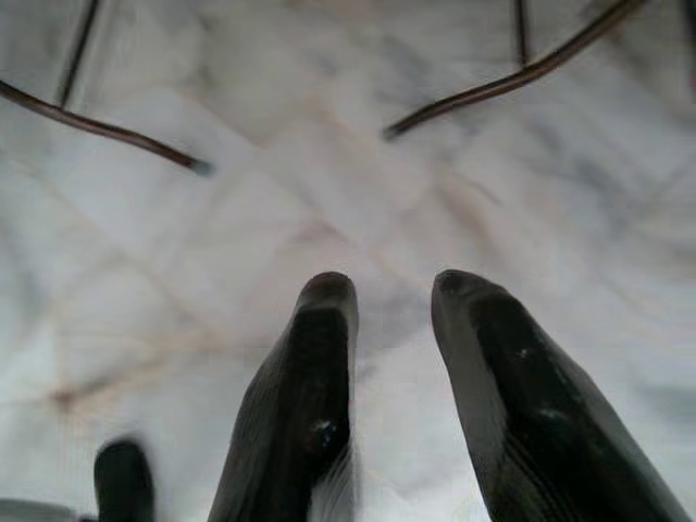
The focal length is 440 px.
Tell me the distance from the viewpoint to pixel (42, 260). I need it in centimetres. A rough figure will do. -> 79 cm.
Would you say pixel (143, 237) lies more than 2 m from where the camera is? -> No.
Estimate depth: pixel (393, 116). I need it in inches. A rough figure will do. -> 32 in.
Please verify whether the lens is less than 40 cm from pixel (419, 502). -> No.
